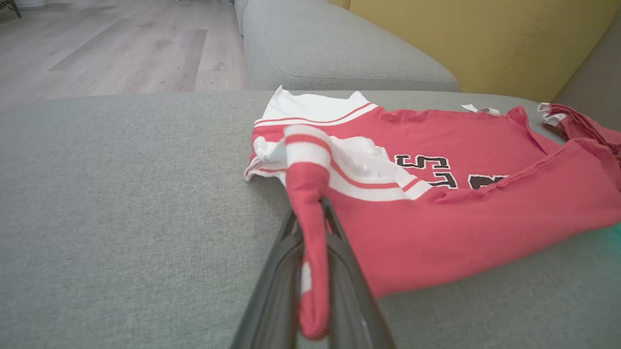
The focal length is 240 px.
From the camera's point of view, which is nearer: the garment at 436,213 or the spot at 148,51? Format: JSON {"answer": "garment at 436,213"}
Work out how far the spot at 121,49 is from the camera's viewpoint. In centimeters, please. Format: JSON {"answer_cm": 137.2}
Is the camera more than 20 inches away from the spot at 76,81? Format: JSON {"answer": true}
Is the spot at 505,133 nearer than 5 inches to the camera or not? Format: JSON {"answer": false}
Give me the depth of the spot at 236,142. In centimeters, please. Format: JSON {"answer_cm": 24.2}
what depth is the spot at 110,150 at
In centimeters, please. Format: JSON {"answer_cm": 21.7}
